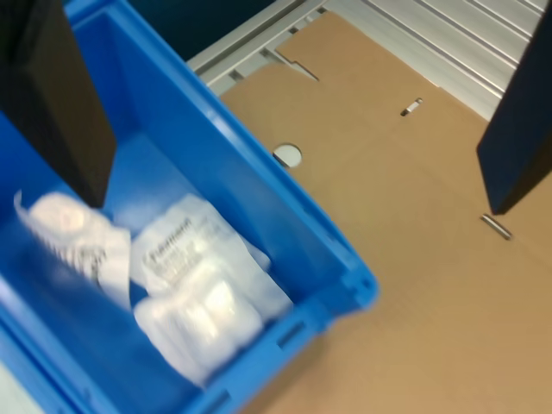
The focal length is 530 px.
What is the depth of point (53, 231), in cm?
36.0
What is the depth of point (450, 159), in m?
0.46
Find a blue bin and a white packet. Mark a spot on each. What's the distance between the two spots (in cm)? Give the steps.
Blue bin: at (167, 112), depth: about 33.6 cm
White packet: at (73, 230), depth: about 36.1 cm
Difference in the image plane: about 10.2 cm
Depth difference = 36.1 - 33.6 = 2.5 cm
Straight-line distance = sqrt(difference in the image plane^2 + depth difference^2) = sqrt(10.2^2 + 2.5^2) = 10.5 cm
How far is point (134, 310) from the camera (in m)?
0.37
